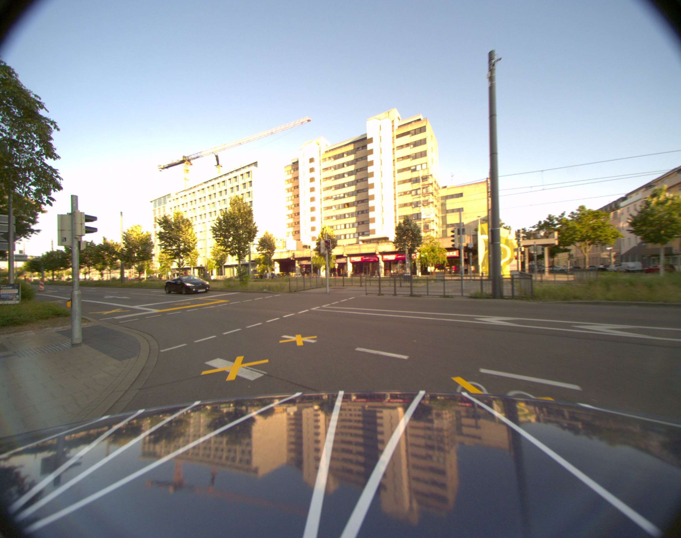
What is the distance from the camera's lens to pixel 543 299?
30.6 ft

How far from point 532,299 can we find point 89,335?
14.5m

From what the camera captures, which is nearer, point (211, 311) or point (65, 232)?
point (65, 232)

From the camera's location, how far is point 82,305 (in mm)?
14012

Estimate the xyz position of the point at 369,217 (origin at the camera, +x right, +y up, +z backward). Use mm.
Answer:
(6937, 13625, -60753)

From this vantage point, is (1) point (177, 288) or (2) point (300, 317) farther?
(1) point (177, 288)

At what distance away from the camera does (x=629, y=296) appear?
8.05 metres

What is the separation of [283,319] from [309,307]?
221cm

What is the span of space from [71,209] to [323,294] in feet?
35.0

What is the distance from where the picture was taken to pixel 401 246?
957 inches

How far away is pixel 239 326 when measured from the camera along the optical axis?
7.36 m

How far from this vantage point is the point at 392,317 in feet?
24.9

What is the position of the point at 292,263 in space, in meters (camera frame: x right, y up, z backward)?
(-13.67, 2.22, -66.78)

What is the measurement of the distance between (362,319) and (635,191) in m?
78.4

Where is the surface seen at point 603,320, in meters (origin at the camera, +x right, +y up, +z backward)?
(6.81, -1.28, -6.21)

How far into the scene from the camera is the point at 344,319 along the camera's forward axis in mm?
7695

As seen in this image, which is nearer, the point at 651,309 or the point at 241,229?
the point at 651,309

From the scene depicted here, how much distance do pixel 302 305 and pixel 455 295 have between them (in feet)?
24.3

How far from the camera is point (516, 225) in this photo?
41.3 meters

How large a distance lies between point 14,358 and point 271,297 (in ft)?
31.2

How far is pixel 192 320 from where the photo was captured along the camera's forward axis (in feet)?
29.2

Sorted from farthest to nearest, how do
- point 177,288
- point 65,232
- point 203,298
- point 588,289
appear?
point 177,288
point 203,298
point 588,289
point 65,232

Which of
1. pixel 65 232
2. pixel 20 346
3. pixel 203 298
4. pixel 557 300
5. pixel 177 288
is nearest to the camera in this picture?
pixel 65 232
